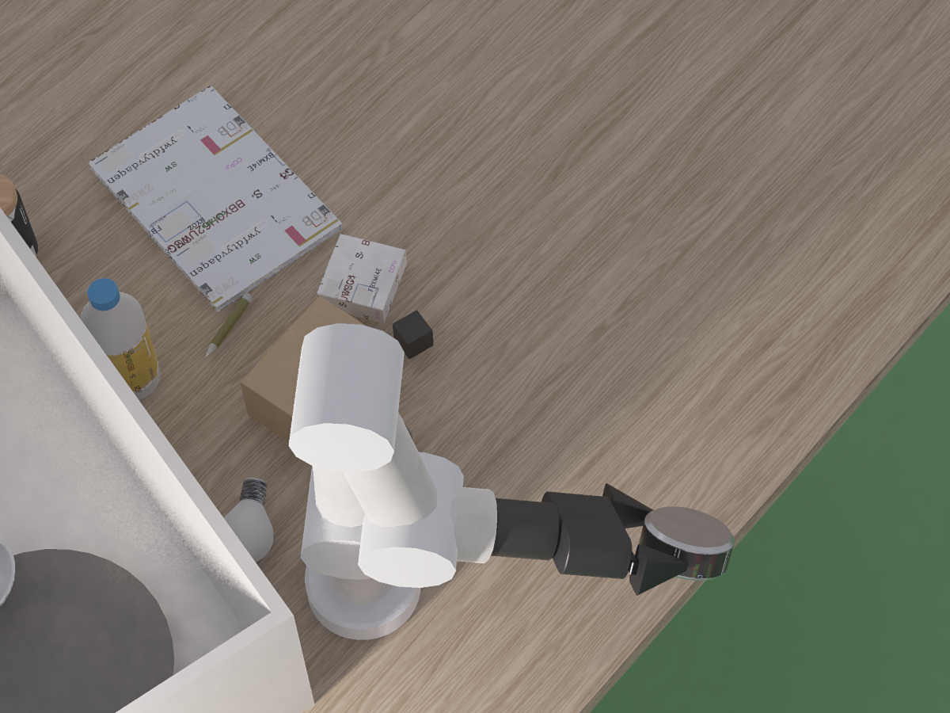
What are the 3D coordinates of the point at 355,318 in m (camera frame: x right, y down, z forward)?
(-0.128, -0.040, 2.148)

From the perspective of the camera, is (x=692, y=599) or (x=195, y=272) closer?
(x=195, y=272)

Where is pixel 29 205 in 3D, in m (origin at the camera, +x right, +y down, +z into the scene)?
(-0.496, -0.168, 2.228)

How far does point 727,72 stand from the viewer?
2308 millimetres

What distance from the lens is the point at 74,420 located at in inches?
82.16

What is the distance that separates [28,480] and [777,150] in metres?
0.897

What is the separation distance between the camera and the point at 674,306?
2150mm

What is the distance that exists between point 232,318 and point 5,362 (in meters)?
0.243

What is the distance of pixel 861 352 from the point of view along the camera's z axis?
6.950ft

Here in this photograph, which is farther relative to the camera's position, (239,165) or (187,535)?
(239,165)

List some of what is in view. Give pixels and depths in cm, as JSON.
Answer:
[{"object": "pen", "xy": [229, 322], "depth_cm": 213.6}, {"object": "bottle", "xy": [122, 335], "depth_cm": 199.7}]

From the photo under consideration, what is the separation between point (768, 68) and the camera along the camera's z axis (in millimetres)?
2310

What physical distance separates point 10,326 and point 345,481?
0.598m

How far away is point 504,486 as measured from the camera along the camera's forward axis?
2.044m

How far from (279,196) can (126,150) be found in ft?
0.614

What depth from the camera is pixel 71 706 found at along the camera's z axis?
6.314 ft

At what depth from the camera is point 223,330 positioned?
2131 millimetres
